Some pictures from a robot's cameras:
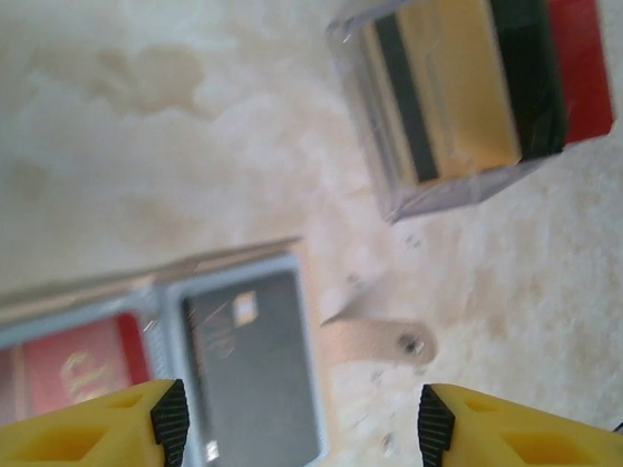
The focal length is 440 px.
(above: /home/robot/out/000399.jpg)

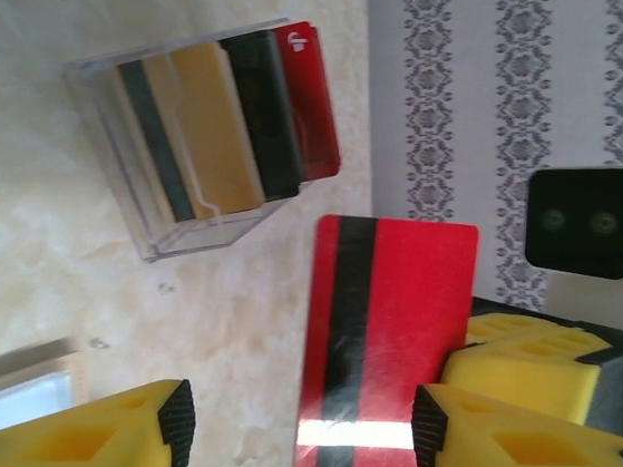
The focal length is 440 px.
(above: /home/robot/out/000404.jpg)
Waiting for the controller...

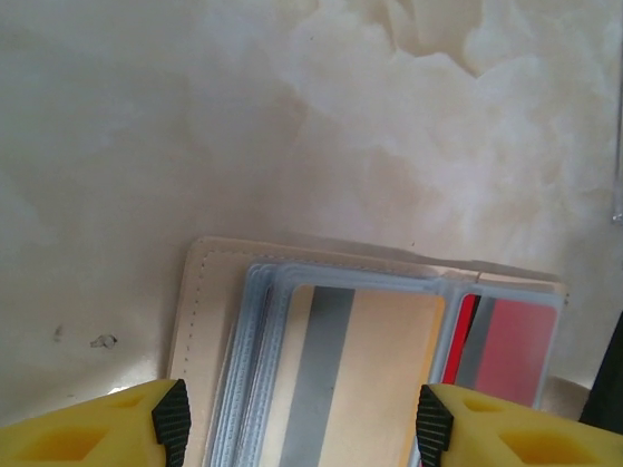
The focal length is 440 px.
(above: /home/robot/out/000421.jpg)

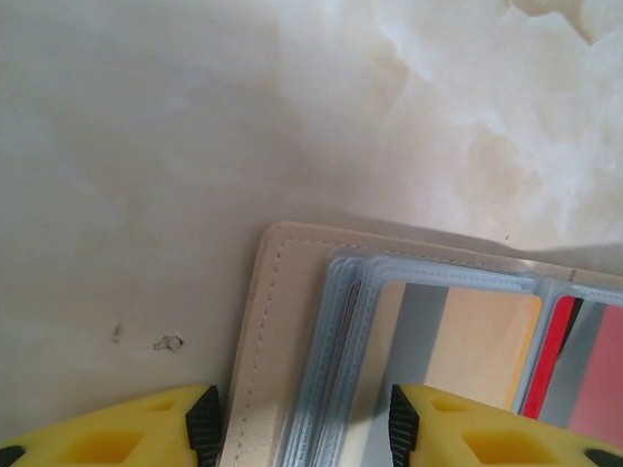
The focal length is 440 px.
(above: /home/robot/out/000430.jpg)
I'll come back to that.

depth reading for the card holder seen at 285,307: 92 millimeters
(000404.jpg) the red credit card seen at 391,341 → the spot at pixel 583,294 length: 106 millimeters
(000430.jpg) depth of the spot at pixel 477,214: 116 millimeters
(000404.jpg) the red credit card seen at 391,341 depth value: 109 millimeters
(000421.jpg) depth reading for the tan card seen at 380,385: 135 millimeters
